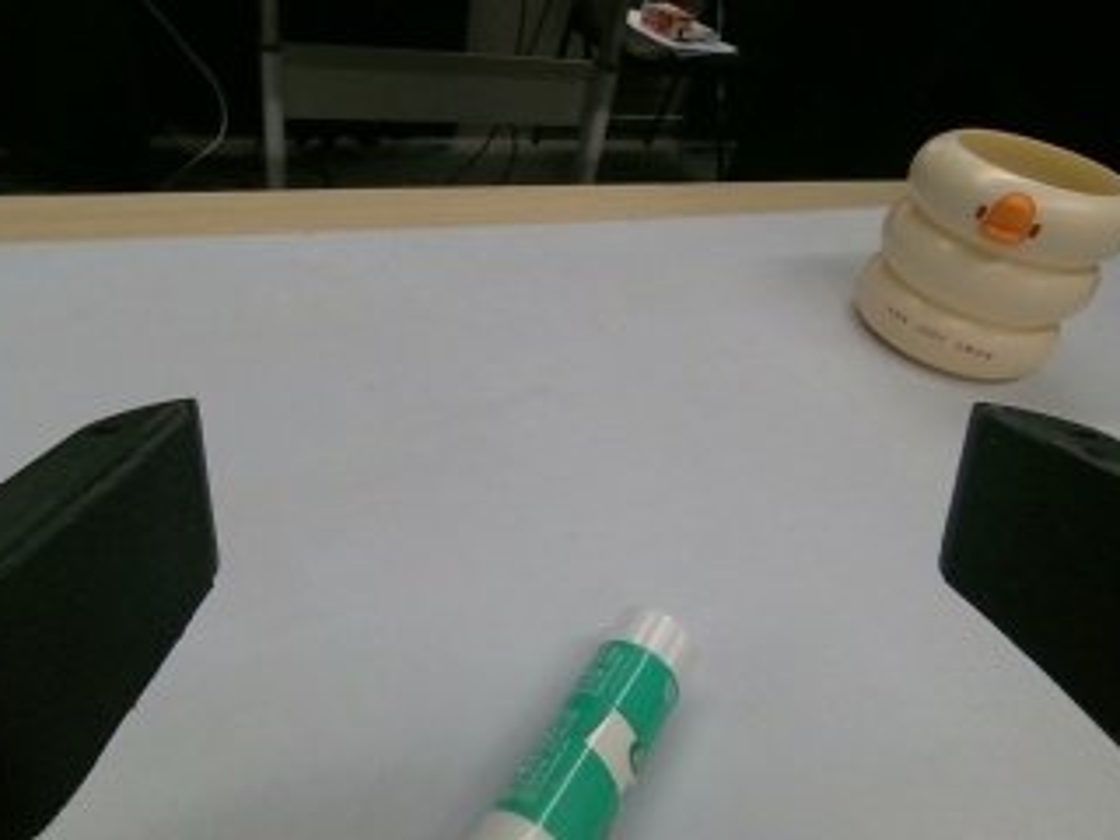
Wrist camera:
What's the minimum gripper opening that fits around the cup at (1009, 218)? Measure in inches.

Around 3.9 in across.

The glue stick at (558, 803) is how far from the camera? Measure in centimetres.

Approximately 16.9 cm.

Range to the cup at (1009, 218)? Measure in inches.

13.2 in.

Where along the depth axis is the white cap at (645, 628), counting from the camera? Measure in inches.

Depth: 8.3 in.

